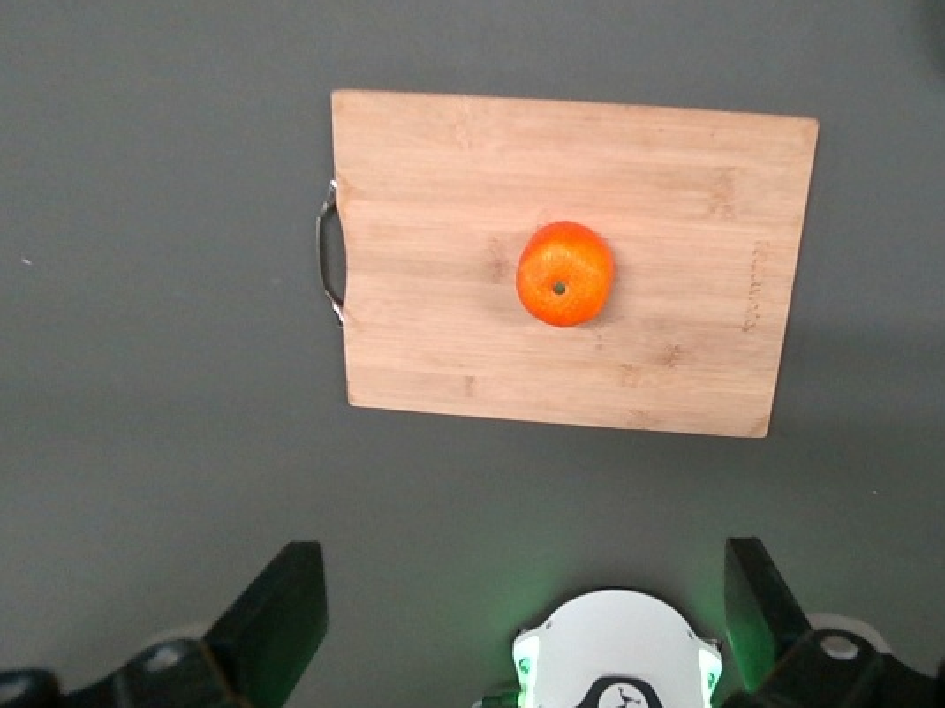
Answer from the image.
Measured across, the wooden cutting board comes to 0.322 meters.
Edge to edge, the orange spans 0.061 meters.
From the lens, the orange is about 0.438 meters away.
